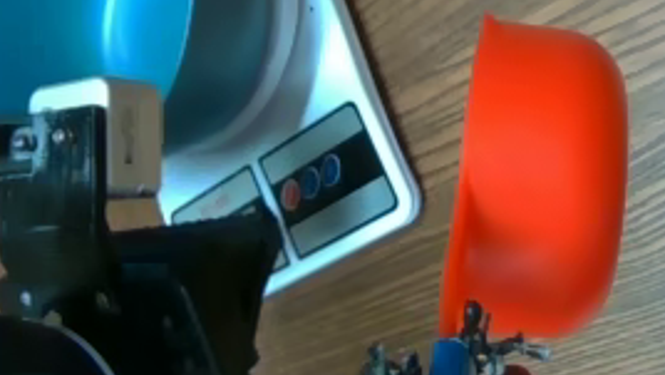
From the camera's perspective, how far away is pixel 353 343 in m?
0.412

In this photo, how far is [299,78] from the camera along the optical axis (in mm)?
400

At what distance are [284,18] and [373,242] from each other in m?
0.114

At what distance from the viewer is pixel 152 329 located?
293 mm

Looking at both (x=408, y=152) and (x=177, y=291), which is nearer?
(x=177, y=291)

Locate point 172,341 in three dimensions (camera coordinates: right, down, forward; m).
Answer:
(-0.052, 0.051, 0.291)

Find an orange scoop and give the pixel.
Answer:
(534, 177)

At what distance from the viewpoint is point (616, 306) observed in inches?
12.70

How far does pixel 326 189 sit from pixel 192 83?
8.6cm

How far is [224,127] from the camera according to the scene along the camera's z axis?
1.316ft

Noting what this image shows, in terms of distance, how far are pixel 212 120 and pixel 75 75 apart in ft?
0.374

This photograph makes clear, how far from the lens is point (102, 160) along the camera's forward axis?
0.282 meters

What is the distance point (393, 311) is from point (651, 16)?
0.603 feet

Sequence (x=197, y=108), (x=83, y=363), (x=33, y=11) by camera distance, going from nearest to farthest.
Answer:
(x=83, y=363)
(x=197, y=108)
(x=33, y=11)

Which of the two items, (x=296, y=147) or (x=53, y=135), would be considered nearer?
(x=53, y=135)

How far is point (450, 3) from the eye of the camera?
371mm

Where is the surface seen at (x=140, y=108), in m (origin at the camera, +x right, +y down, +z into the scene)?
(-0.065, -0.028, 0.295)

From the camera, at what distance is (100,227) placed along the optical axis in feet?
0.935
